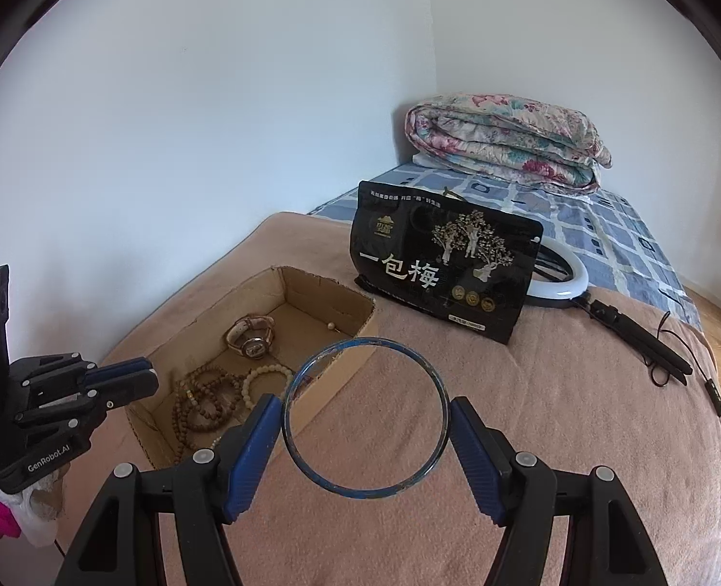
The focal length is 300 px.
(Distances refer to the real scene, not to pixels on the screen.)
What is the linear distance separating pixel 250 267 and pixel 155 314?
0.191m

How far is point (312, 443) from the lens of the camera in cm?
24.8

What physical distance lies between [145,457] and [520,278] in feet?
1.505

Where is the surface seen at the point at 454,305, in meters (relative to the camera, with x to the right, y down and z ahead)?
(0.111, 0.013, 0.340)

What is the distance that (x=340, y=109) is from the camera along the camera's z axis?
2.350ft

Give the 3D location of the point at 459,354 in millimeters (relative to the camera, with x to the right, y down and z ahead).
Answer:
(113, 69, 321)

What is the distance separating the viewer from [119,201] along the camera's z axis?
33.4cm

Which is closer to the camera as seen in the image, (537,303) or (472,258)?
(472,258)

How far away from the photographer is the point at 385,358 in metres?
0.325

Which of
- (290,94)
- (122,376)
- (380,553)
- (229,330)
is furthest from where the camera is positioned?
(290,94)

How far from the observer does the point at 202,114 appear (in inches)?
16.01

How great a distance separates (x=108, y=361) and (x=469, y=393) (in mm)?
521

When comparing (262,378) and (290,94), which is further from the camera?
(290,94)

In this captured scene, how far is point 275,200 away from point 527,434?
0.643 metres

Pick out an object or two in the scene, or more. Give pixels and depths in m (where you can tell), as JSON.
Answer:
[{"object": "blue bangle", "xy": [436, 385]}, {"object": "pink blanket", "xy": [551, 418], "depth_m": 0.238}]

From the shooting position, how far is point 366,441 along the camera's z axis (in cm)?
24.6

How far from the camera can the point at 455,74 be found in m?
1.117

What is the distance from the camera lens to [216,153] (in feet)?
1.528
